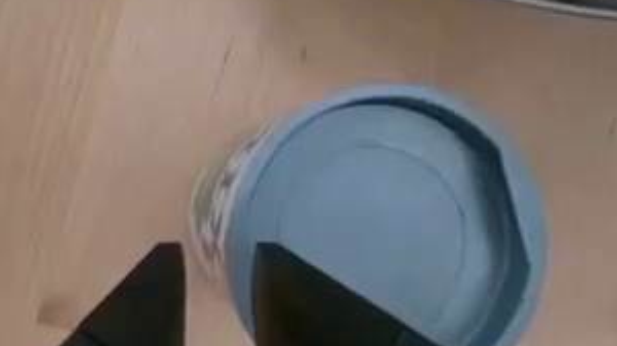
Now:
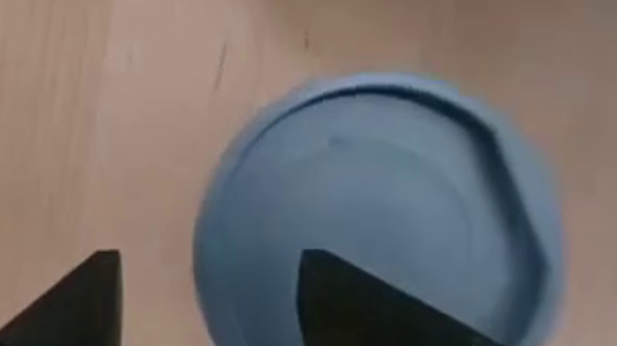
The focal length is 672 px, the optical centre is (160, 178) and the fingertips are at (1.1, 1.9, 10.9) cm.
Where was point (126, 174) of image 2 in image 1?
[122, 159]
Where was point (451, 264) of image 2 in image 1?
[445, 265]
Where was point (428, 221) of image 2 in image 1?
[429, 225]
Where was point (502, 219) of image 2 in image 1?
[492, 228]
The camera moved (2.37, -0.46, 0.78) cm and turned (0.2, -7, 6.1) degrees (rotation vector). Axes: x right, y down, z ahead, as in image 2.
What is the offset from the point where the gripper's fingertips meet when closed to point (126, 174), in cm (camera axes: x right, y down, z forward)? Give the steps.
Match in image 1: (122, 159)
Lens distortion: small
Without the rotation = (122, 159) rotated by (-0.2, 7, -6.1) degrees = (202, 161)
Parallax in x = 202 - 126 = 76 px
Pixels from centre = 202 - 160 = 42 px
Depth = (focal length * move right - pixels from centre * move ahead) / parallax = (672 * 2.37 - 42 * 0.78) / 76 = (1592.64 - 32.76) / 76 = 1559.88 / 76 = 20.5 cm
Right of the camera = (x - centre x) * depth / focal length = (126 - 160) * 20.5 / 672 = -1.0 cm
Down from the camera = (y - centre y) * depth / focal length = (174 - 178) * 20.5 / 672 = -0.1 cm
From the fingertips = (right, down, depth) - fingertips = (-1.0, -0.1, 20.5) - (1.1, 1.9, 10.9) = (-2.1, -2.0, 9.6) cm
Is that point where the fingertips would close? no
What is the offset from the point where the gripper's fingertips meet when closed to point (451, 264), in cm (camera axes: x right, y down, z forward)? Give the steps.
Match in image 1: (445, 265)
Lens distortion: small
Without the rotation = (445, 265) rotated by (-0.2, 7, -6.1) degrees = (556, 236)
Parallax in x = 556 - 451 = 105 px
Pixels from centre = 556 - 160 = 396 px
Depth = (focal length * move right - pixels from centre * move ahead) / parallax = (672 * 2.37 - 396 * 0.78) / 105 = (1592.64 - 308.88) / 105 = 1283.76 / 105 = 12.2 cm
Right of the camera = (x - centre x) * depth / focal length = (451 - 160) * 12.2 / 672 = 5.3 cm
Down from the camera = (y - centre y) * depth / focal length = (264 - 178) * 12.2 / 672 = 1.6 cm
From the fingertips = (right, down, depth) - fingertips = (5.3, 1.6, 12.2) - (1.1, 1.9, 10.9) = (4.2, -0.3, 1.3) cm
Is that point where the fingertips would close? maybe
